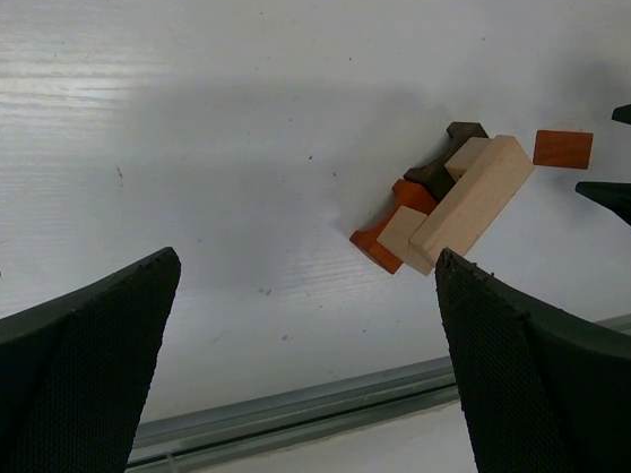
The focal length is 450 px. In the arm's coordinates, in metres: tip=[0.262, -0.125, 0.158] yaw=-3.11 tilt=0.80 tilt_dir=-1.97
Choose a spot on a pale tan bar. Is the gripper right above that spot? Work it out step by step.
Pale tan bar: pixel (475, 203)
Spot straight below the gripper: (223, 194)
Gap right in the picture ≈ 0.136 m
Gap up in the picture ≈ -0.002 m
Picture right, in the arm's axes = (cos(yaw), sin(yaw)) = (cos(-3.11), sin(-3.11)) = (-1.000, -0.032)
Picture up, in the arm's axes = (-sin(yaw), cos(yaw)) = (0.032, -1.000)
Move = gap right * picture right + gap up * picture up = 0.136 * (-1.000, -0.032) + (-0.002) * (0.032, -1.000) = (-0.136, -0.002) m
Goal = tip + move = (0.262, -0.125) + (-0.136, -0.002) = (0.126, -0.127) m
Length of the move = sqrt((-0.136)^2 + (-0.002)^2) = 0.136 m
Lined up (within 0.02 m)? 0.136 >= 0.02, so no
